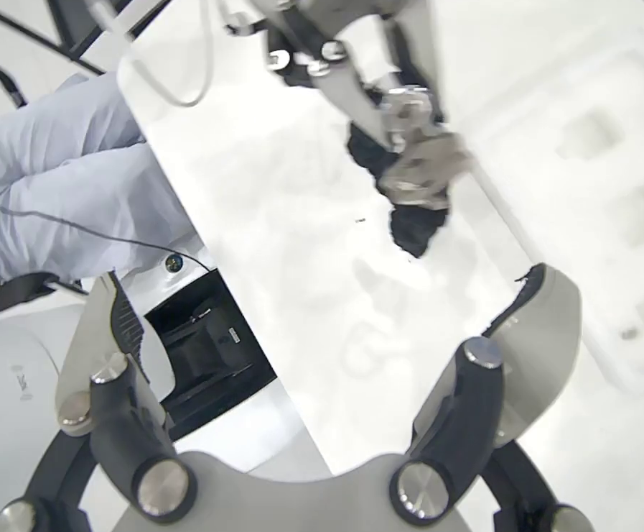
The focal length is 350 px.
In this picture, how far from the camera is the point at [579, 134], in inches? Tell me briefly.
Looking through the camera, the point at [579, 134] is about 13.4in away.
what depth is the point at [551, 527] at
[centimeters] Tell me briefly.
The point at [551, 527] is at a depth of 6.7cm.
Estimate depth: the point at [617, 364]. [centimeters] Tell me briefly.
The distance between the lens and the point at [617, 364] is 33.5cm.
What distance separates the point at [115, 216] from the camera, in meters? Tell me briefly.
The camera sees the point at [115, 216] at a depth of 0.684m.
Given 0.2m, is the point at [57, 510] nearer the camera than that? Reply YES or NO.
YES.
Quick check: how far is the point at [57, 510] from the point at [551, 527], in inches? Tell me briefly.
Going straight from the point at [57, 510] to the point at [551, 527] covers 4.0in.
